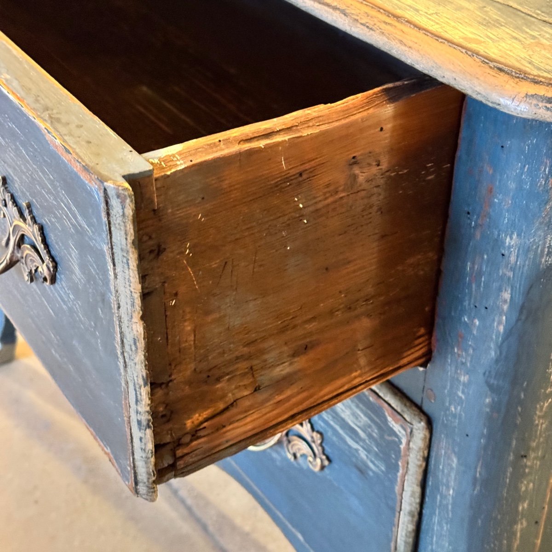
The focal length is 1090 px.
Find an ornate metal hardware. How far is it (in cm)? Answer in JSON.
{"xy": [300, 445], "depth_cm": 82.2}
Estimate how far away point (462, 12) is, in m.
0.537
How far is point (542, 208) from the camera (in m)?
0.566
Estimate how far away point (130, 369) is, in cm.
53.2
